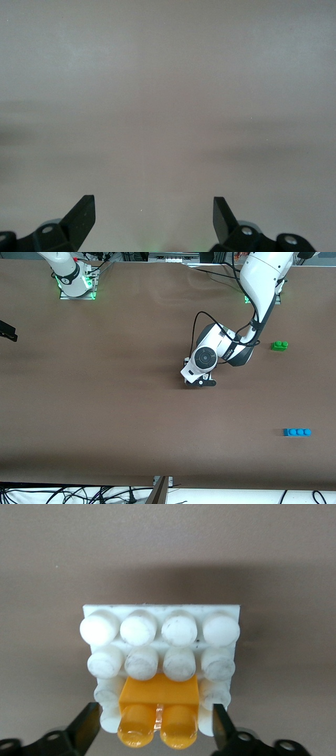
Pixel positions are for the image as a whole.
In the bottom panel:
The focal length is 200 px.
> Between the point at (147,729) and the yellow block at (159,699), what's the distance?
0.9 inches
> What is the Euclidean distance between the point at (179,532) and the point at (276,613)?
4.0 inches
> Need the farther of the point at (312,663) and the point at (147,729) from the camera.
The point at (312,663)
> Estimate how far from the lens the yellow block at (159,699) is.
6.1 inches
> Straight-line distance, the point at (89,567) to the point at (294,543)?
6.0 inches
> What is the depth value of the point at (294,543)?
5.7 inches
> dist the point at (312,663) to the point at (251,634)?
2.6 inches
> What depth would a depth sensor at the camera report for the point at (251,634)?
6.9 inches
